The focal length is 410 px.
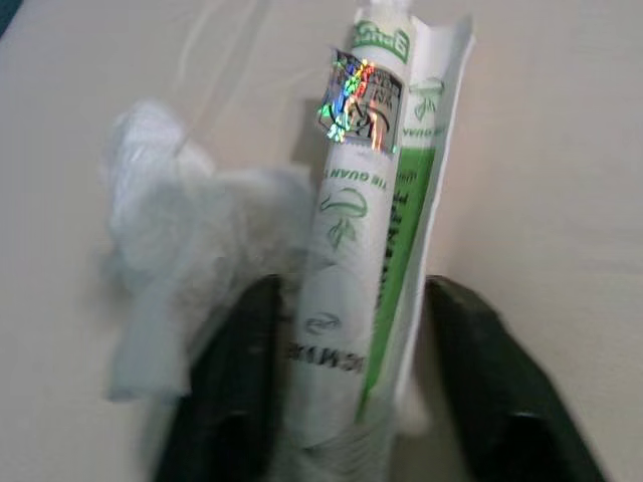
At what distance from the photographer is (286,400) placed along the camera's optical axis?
84mm

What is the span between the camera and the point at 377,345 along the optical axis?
0.305 ft

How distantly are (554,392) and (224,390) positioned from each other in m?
0.058

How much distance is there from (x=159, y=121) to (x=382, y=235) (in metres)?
0.083

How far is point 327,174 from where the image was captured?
10.2 cm

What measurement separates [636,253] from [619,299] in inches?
0.49

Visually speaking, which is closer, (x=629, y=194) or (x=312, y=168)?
(x=629, y=194)

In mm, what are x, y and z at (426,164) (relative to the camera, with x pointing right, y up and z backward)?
(28, 19, -110)

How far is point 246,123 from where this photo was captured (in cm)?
14.3

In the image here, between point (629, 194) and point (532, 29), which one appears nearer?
point (629, 194)

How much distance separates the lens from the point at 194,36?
0.575ft

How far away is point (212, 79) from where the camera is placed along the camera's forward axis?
15.6 centimetres

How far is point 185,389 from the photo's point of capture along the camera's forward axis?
0.069m

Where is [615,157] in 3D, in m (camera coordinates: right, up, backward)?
(0.076, 0.020, -0.104)

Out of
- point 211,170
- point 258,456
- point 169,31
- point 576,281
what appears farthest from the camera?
point 169,31

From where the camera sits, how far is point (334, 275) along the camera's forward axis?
91mm
